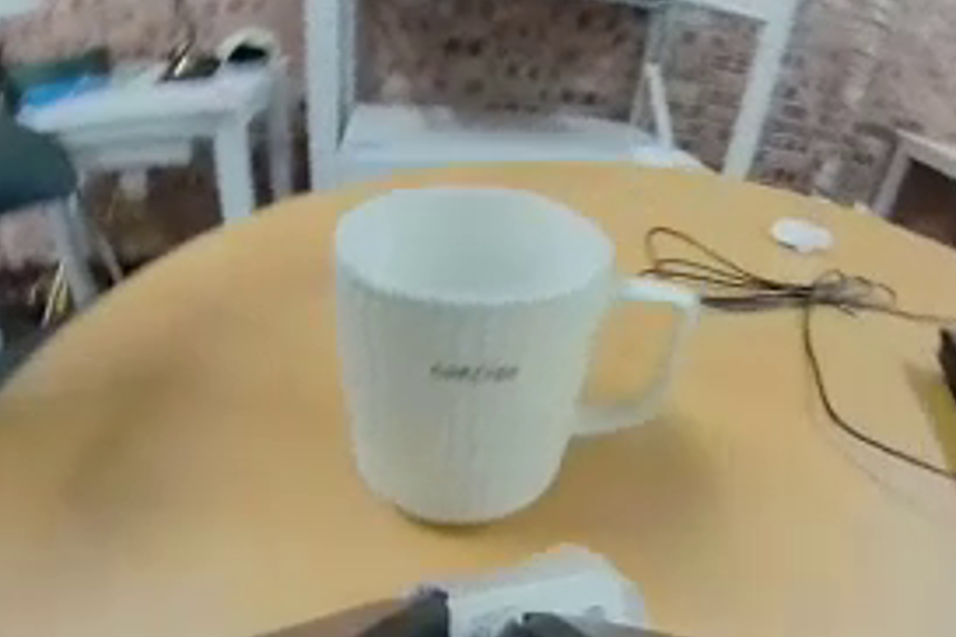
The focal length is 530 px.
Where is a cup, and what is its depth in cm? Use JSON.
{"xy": [439, 404], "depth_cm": 13.8}
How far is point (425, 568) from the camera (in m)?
0.16
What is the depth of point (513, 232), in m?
0.17
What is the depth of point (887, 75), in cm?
163.0
